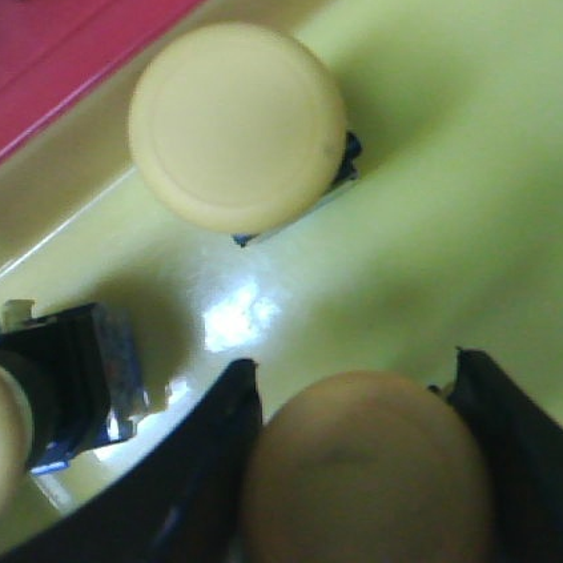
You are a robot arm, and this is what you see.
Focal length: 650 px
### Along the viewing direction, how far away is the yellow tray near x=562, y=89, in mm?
193 mm.

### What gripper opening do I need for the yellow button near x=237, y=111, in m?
0.038 m.

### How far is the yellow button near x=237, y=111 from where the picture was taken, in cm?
11.6 cm.

